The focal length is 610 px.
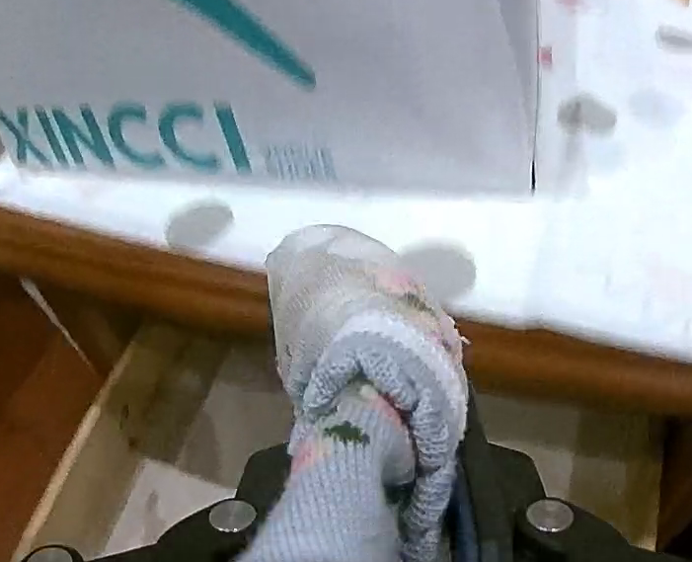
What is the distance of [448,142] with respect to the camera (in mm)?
235

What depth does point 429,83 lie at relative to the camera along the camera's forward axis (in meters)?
0.22

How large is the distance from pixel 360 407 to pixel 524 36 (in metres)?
0.16

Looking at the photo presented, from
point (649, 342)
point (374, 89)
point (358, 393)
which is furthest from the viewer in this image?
point (374, 89)

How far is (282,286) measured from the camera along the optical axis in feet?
0.42

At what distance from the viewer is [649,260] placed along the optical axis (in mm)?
212

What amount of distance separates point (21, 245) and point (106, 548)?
0.789 ft

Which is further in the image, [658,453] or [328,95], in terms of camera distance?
[658,453]

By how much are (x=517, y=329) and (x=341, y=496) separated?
14.3 cm

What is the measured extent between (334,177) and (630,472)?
27.2cm

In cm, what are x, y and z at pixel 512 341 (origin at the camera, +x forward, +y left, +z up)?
(20.8, -5.8, -2.2)

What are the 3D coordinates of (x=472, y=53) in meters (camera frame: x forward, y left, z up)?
(0.203, -0.044, 0.081)

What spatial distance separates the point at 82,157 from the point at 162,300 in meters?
0.11

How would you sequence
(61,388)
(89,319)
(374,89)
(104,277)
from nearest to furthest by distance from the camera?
1. (374,89)
2. (104,277)
3. (89,319)
4. (61,388)

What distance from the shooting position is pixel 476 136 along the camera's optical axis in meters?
0.23

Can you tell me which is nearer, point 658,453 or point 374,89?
point 374,89

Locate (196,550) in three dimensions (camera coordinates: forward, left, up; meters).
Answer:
(0.077, 0.021, -0.037)

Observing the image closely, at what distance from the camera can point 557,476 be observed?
385mm

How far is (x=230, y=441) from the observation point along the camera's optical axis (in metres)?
0.45

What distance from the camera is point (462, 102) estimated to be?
22.0 centimetres

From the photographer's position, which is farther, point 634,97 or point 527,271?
point 634,97

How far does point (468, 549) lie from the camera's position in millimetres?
81

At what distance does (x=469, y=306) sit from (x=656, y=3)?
1.033 ft
